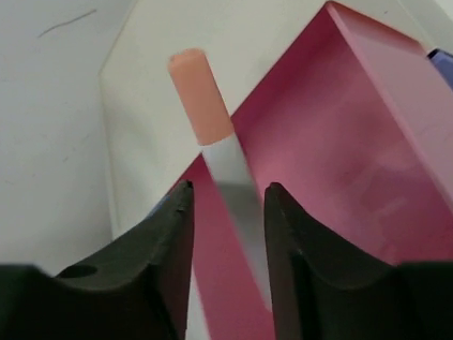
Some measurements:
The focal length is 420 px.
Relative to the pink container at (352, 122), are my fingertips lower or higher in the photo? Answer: Lower.
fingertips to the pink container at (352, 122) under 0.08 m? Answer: Nope.
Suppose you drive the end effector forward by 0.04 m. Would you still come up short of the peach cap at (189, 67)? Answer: Nope.
